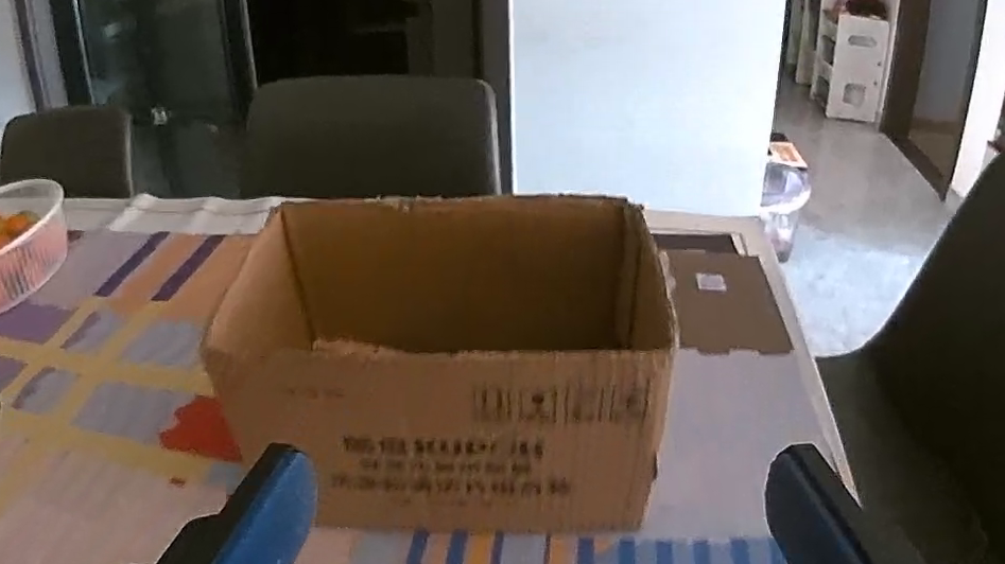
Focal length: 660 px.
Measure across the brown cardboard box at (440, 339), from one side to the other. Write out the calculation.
Actual size ≈ 20.2 cm
Edge pixels: (440, 200), (440, 529)
Size in the image = 529 − 200 = 329 px
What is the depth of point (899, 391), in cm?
75.8
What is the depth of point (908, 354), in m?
0.75
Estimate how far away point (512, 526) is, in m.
0.36
